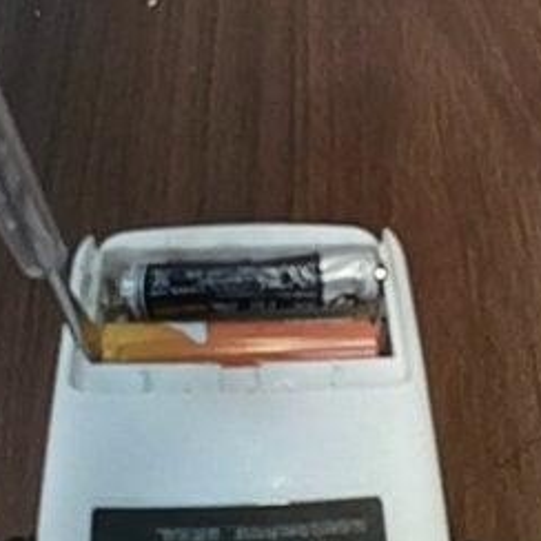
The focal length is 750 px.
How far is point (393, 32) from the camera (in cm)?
15.6
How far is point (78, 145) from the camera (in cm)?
17.8
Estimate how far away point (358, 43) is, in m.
0.16
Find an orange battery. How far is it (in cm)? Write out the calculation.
Position in the image: (145, 340)
Opposite edges: (100, 344), (380, 341)
Apparent size = √((380 - 100)² + (344 - 341)²) = 280 px
Actual size ≈ 4.2 cm
Depth = focal length · actual size / apparent size = 750 · 4.2 / 280 = 11.2 cm
